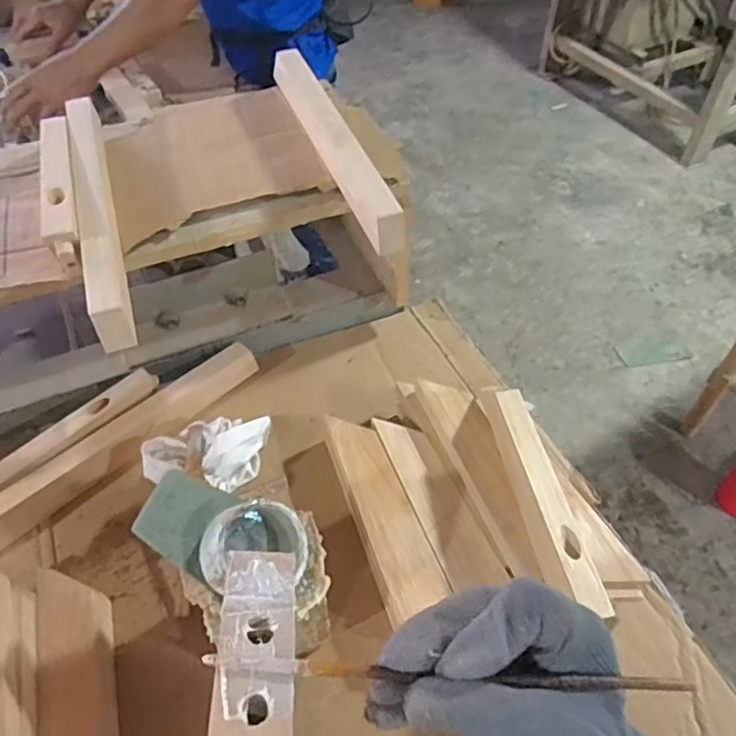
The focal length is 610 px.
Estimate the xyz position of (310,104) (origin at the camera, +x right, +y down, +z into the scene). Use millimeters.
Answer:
(-74, -334, 772)

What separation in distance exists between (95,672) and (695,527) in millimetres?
1421

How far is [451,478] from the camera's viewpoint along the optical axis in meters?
0.715

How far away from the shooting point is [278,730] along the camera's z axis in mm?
214

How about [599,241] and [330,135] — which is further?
[599,241]

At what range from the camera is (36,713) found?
558mm

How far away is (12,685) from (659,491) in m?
1.516

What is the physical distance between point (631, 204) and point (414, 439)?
2221 mm

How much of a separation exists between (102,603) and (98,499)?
15.4cm

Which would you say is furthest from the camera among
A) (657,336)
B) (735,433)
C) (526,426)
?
(657,336)

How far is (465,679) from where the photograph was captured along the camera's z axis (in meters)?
0.220

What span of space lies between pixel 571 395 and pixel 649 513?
369mm

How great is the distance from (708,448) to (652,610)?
1193mm

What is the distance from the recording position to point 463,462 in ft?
2.311

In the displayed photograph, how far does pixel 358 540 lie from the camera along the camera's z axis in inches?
28.87

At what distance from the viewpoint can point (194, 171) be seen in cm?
77.2

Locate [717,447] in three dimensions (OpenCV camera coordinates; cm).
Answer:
(96.2, 22.0, 167.7)

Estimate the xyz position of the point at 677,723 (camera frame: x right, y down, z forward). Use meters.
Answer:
(0.305, 0.350, 0.600)

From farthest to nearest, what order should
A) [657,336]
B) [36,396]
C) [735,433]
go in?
[657,336]
[735,433]
[36,396]

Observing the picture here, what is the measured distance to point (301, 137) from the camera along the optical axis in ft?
2.700

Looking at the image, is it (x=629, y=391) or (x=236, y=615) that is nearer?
(x=236, y=615)

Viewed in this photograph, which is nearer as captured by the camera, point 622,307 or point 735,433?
point 735,433

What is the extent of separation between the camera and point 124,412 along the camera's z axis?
2.623 ft
